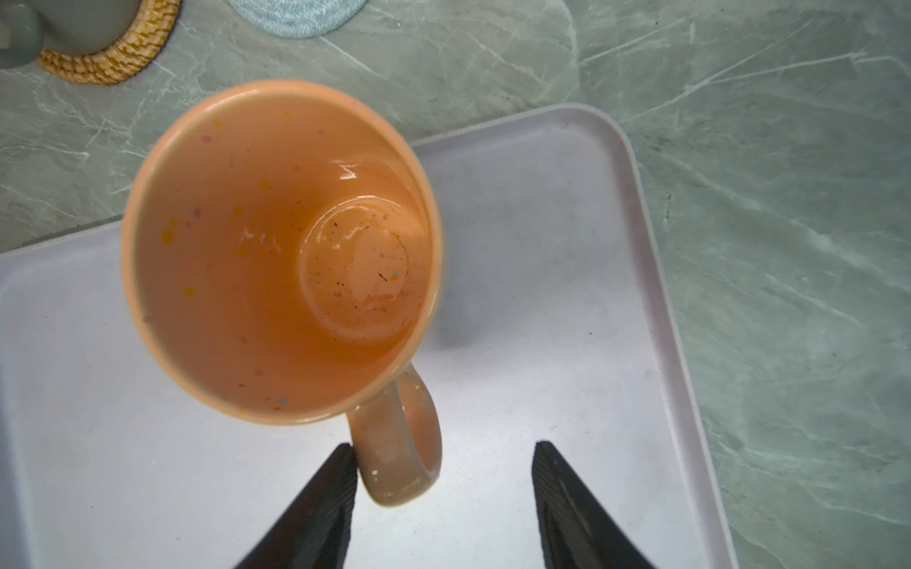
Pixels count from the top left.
What left/right and up/down correction puts the tray at (567, 275) dead ahead of the jaws?
a: 70 mm to the left, 8 mm up
b: 70 mm to the right, 8 mm up
b
Tell me the along-axis distance from the gripper's tips to the tray at (567, 275).
a: 43 mm
b: 94 mm
b
